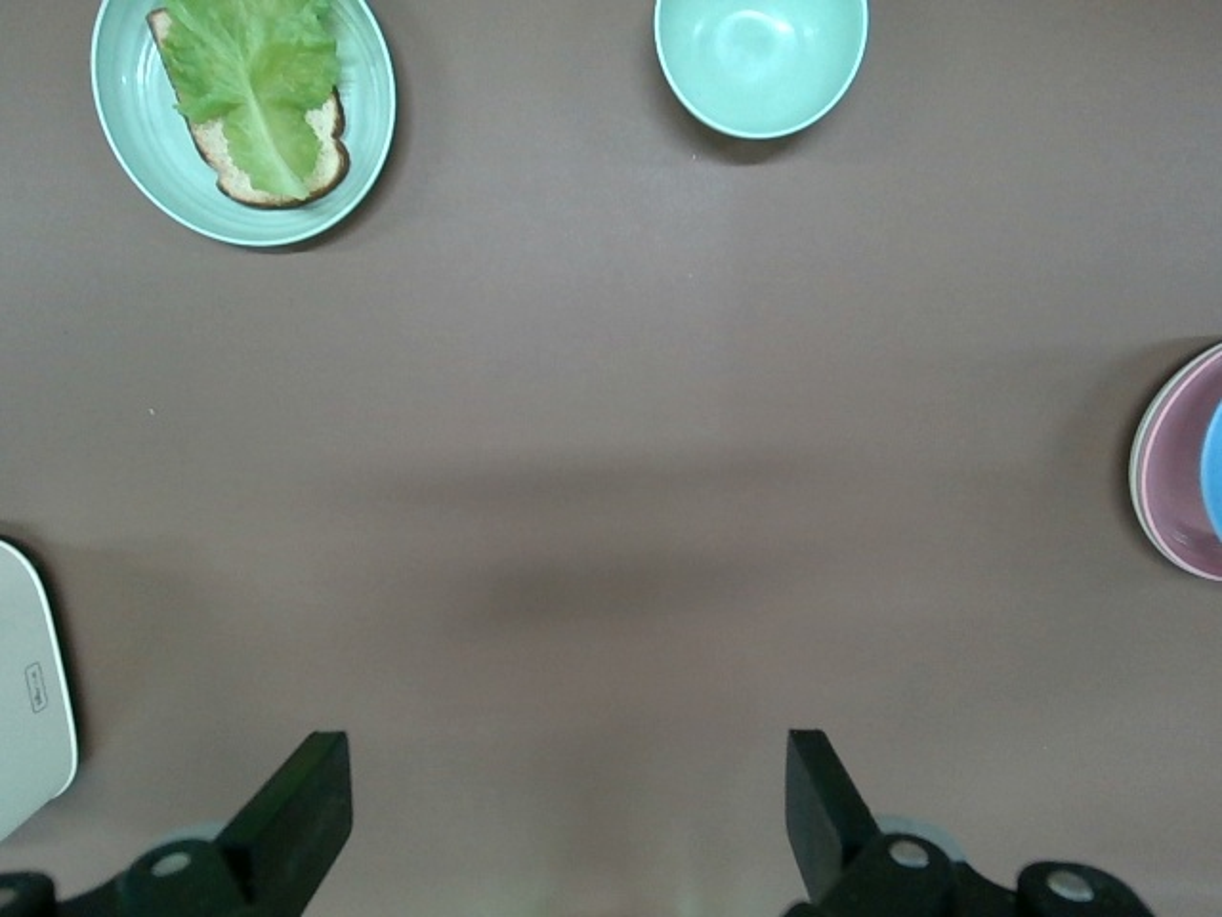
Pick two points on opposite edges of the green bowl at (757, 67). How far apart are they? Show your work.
Real span ≈ 12.3 cm
Edges: (663, 69), (856, 69)
Span in pixels = 856 - 663 = 193 px
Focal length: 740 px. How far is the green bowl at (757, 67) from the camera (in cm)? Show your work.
Depth = focal length × real span / span in pixels = 740 × 12.3 / 193 = 47.2 cm
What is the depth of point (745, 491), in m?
0.576
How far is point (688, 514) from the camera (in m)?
0.578
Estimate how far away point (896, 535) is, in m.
0.585
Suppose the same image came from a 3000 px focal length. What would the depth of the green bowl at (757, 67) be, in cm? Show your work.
Depth = focal length × real span / span in pixels = 3000 × 12.3 / 193 = 191.2 cm
